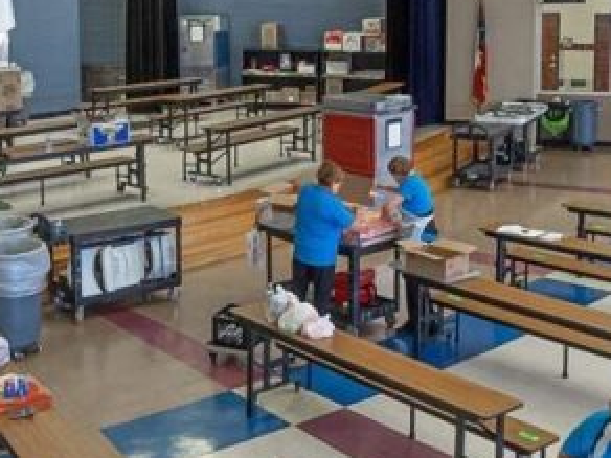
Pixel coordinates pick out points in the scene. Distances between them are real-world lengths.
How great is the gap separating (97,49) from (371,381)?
49.9 feet

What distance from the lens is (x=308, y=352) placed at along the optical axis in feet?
23.5

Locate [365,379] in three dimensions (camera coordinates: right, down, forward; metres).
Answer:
(0.33, 0.84, 6.79)

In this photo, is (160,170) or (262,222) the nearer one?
(262,222)

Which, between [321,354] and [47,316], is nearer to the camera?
[321,354]

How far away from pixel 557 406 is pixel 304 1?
507 inches

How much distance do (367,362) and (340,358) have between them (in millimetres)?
184

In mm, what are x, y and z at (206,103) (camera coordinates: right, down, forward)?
(-1426, -1788, 16798)

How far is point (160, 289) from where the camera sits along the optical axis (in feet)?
33.4

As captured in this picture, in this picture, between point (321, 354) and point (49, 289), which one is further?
point (49, 289)

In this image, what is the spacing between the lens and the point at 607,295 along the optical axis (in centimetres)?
1037

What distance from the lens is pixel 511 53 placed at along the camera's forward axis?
17.4 metres

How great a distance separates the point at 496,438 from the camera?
20.4 feet

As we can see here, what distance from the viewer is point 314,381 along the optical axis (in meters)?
8.28

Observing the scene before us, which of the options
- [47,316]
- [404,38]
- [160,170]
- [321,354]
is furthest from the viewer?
[404,38]

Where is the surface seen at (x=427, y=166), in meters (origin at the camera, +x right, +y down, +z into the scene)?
(1.57, -0.82, 15.56)

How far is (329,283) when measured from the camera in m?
8.99

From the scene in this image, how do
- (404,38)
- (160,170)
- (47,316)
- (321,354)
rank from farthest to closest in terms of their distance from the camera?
(404,38), (160,170), (47,316), (321,354)

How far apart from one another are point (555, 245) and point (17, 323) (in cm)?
413

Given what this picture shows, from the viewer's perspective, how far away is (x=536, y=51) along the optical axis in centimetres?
1780

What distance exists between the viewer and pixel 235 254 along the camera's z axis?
1185 cm

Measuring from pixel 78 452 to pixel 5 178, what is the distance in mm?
5912

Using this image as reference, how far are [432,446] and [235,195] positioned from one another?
5.48m
